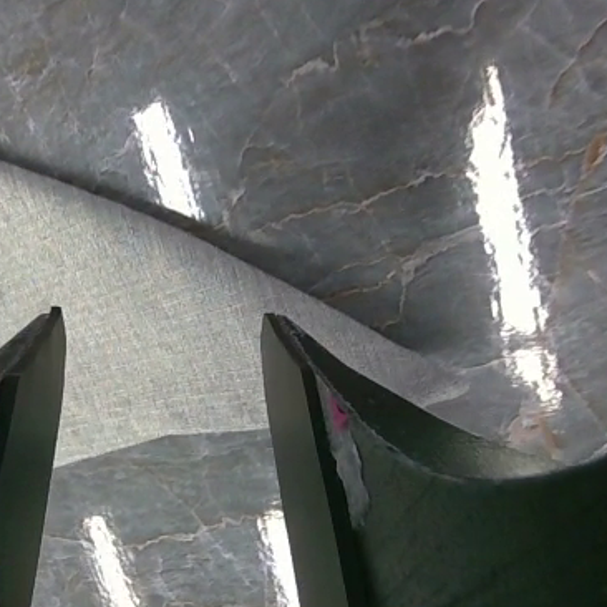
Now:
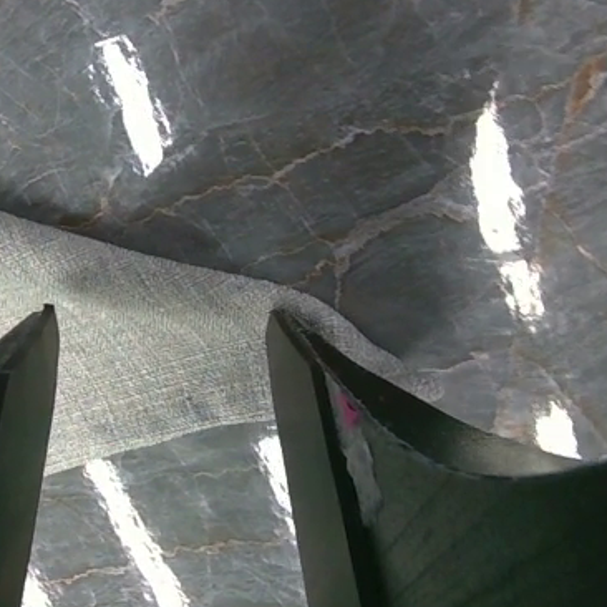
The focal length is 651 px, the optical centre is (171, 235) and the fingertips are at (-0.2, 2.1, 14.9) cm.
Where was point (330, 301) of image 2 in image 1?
[393, 304]
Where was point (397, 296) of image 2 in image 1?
[448, 302]
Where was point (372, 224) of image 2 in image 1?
[433, 245]
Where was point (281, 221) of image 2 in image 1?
[363, 238]
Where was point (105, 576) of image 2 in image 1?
[174, 542]
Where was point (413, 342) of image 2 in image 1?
[458, 341]
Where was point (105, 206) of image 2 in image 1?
[227, 218]
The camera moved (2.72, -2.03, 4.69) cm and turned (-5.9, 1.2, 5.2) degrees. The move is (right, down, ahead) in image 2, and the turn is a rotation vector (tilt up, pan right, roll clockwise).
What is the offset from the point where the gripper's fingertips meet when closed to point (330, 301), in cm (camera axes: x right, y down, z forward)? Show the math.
Match in image 1: (393, 304)
Lens distortion: small
With the camera's turn undone = (393, 304) rotated by (5.9, -1.2, -5.2) degrees = (379, 217)
Shift in y = 217 - 301 = -84 px
Pixels from centre = 217 - 235 = -18 px
Depth = (focal length * move down - pixels from centre * move ahead) / shift = (651 * (-2.03) - (-18) * 4.69) / (-84) = (-1321.53 - (-84.42)) / (-84) = -1237.11 / (-84) = 14.7 cm
Right of the camera = (x - centre x) * depth / focal length = (330 - 171) * 14.7 / 651 = 3.6 cm
Down from the camera = (y - centre y) * depth / focal length = (301 - 235) * 14.7 / 651 = 1.5 cm
From the fingertips = (right, down, depth) - fingertips = (3.6, 1.5, 14.7) - (-0.2, 2.1, 14.9) = (3.8, -0.6, -0.2) cm
If I closed now, would that point be between the fingertips? maybe
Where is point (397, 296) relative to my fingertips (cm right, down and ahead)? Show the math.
Match in image 1: (448, 302)
Lens distortion: small
With the camera's turn undone = (448, 302) rotated by (5.9, -1.2, -5.2) degrees = (433, 210)
Shift in y = 210 - 296 = -86 px
Pixels from centre = 210 - 235 = -25 px
Depth = (focal length * move down - pixels from centre * move ahead) / shift = (651 * (-2.03) - (-25) * 4.69) / (-86) = (-1321.53 - (-117.25)) / (-86) = -1204.28 / (-86) = 14.0 cm
Right of the camera = (x - centre x) * depth / focal length = (397 - 171) * 14.0 / 651 = 4.9 cm
Down from the camera = (y - centre y) * depth / focal length = (296 - 235) * 14.0 / 651 = 1.3 cm
From the fingertips = (right, down, depth) - fingertips = (4.9, 1.3, 14.0) - (-0.2, 2.1, 14.9) = (5.1, -0.8, -0.9) cm
If I closed now, would that point be between the fingertips? no
